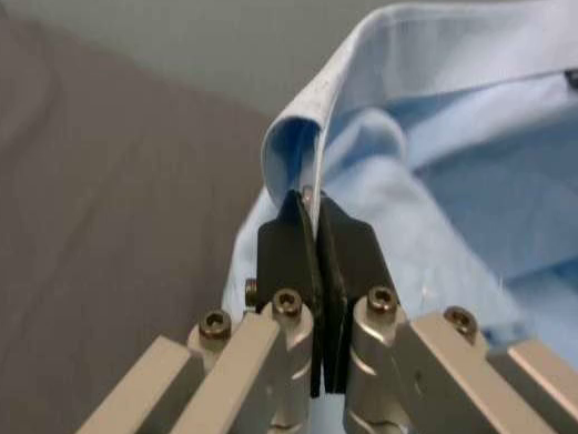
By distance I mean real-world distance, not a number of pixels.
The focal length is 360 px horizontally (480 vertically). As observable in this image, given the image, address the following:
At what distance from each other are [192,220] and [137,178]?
2.59 inches

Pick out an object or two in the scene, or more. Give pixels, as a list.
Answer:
- blue shirt (454, 172)

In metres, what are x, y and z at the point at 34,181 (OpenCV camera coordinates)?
(-0.216, -0.023, 0.294)

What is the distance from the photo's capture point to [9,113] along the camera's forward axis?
1.098 ft

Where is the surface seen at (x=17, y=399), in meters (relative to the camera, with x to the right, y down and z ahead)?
(-0.157, 0.079, 0.198)

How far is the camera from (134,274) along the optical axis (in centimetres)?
26.9

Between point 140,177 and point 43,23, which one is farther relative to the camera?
point 43,23

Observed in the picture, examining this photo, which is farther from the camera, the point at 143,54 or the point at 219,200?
the point at 143,54

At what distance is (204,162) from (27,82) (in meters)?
0.205

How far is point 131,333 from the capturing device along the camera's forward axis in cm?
23.8

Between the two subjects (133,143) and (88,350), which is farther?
(133,143)

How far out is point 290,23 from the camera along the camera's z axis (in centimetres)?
48.6

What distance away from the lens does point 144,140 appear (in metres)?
0.373

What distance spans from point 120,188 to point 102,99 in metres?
0.126

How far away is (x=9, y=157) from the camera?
30.3 centimetres

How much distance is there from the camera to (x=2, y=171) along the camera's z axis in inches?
11.43

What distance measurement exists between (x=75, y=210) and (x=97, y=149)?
0.071 meters

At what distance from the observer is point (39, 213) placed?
0.909 feet
